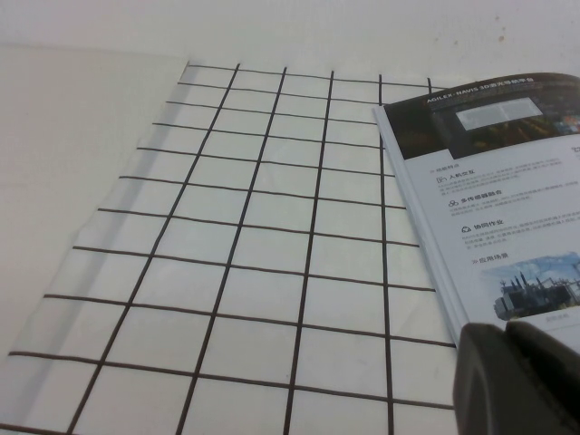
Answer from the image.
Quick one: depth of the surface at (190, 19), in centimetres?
Roughly 54.6 cm from the viewpoint.
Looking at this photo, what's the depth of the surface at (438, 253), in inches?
Approximately 13.7 in.
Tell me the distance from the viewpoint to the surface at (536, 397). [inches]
3.2 in or so.
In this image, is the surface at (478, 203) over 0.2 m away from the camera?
Yes
